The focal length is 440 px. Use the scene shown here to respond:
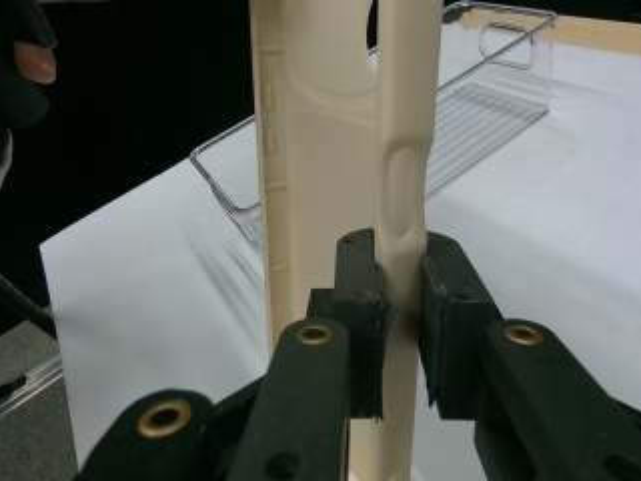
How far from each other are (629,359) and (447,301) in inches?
6.83

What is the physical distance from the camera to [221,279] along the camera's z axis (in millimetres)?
317

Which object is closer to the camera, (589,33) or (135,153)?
(589,33)

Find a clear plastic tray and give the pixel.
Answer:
(479, 99)

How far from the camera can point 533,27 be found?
295 millimetres

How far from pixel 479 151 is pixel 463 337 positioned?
282 mm

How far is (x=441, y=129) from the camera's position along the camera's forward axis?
35.5 centimetres

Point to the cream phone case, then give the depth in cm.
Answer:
[321,201], 11.9 cm

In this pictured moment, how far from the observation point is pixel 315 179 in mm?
119

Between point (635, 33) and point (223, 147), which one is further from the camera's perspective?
point (635, 33)

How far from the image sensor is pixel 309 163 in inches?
4.71

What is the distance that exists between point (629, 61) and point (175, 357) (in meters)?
0.42

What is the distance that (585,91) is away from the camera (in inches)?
13.05

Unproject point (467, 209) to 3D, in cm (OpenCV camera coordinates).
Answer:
(9.9, -2.1, 28.3)

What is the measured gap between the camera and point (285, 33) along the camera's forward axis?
11.3cm

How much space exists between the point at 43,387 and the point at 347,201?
1321 millimetres

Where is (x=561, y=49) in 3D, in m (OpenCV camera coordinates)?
(0.226, -0.179, 0.386)

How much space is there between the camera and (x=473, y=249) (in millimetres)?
259

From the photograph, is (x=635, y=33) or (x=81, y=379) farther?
(x=635, y=33)
